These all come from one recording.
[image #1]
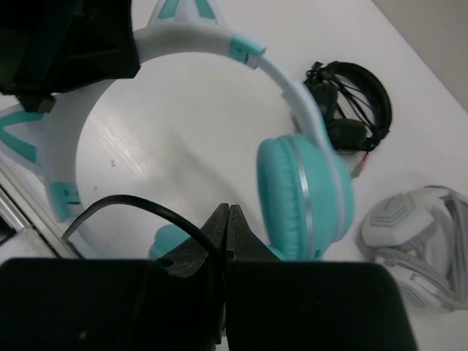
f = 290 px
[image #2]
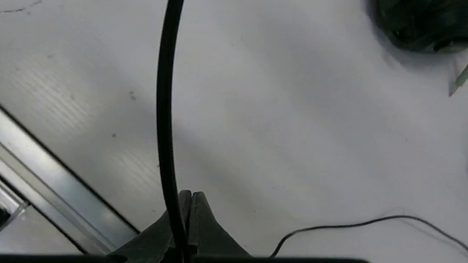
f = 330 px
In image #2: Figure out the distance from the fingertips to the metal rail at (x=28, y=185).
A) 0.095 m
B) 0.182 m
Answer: B
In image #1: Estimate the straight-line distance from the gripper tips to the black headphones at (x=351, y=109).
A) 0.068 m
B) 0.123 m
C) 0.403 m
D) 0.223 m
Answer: C
